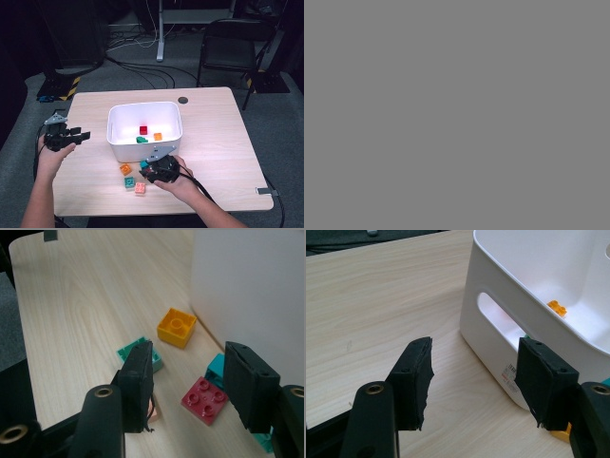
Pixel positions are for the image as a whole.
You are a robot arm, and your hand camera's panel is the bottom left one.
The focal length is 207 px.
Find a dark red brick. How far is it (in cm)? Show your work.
Pixel: (204, 400)
Edge pixels: (190, 389), (219, 411)
Size in pixels = √((219 - 190)² + (411 - 389)²) = 36 px
Real size ≈ 3.2 cm
Depth = focal length × real size / size in pixels = 207 × 3.2 / 36 = 18.4 cm
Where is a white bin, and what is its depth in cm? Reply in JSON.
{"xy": [292, 316], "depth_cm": 11.7}
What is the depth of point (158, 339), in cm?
23.0
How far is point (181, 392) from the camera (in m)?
0.20
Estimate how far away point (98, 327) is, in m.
0.24
